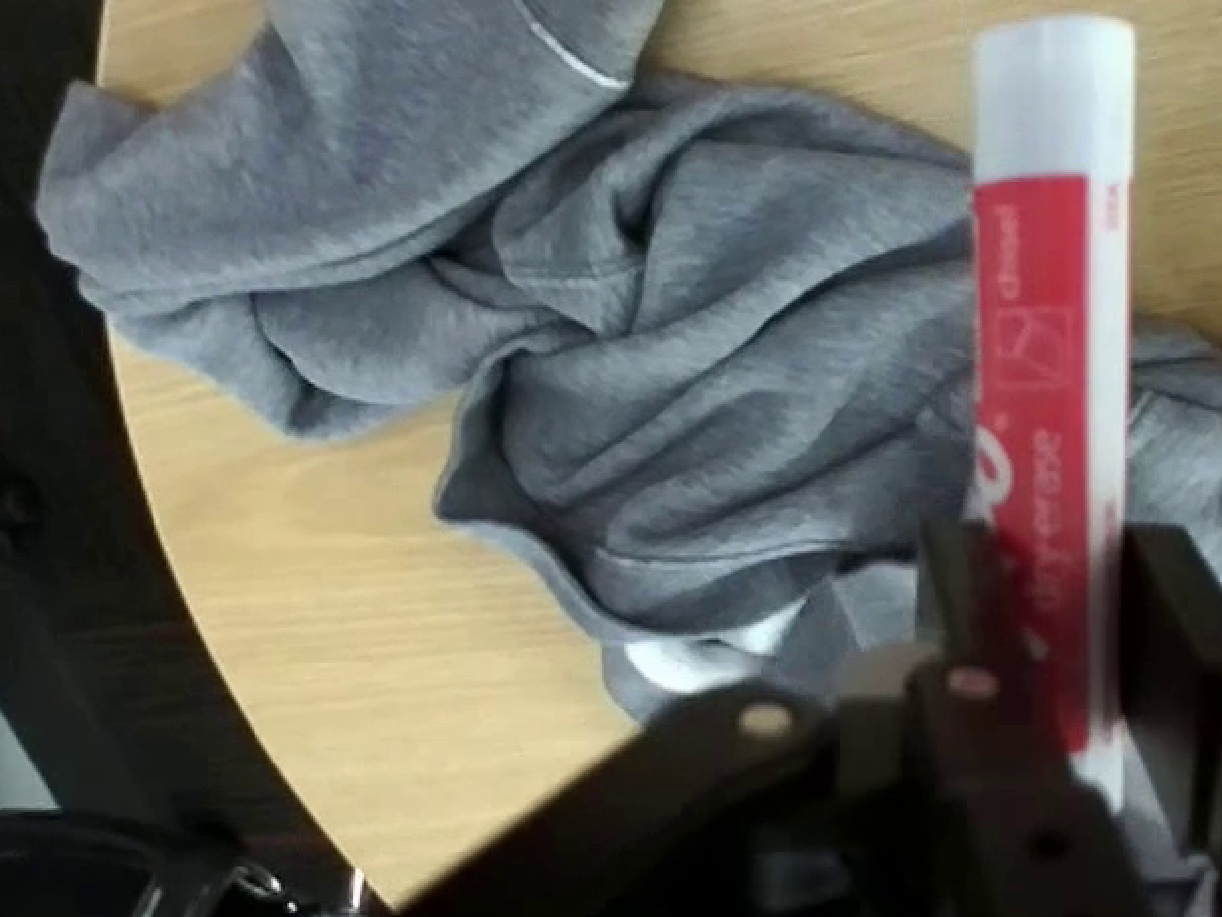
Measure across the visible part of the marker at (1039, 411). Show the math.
True size ≈ 1.7 cm
Opposite edges: (975, 410), (1127, 413)
Size in pixels = √((1127 - 975)² + (413 - 410)²) = 152 px
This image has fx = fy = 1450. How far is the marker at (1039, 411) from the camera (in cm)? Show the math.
Depth = focal length × true size / size in pixels = 1450 × 1.7 / 152 = 16.2 cm
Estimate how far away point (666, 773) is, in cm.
11.2
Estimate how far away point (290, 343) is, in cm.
48.8
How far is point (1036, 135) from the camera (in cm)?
15.6
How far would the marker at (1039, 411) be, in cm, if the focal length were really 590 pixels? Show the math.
Depth = focal length × true size / size in pixels = 590 × 1.7 / 152 = 6.6 cm
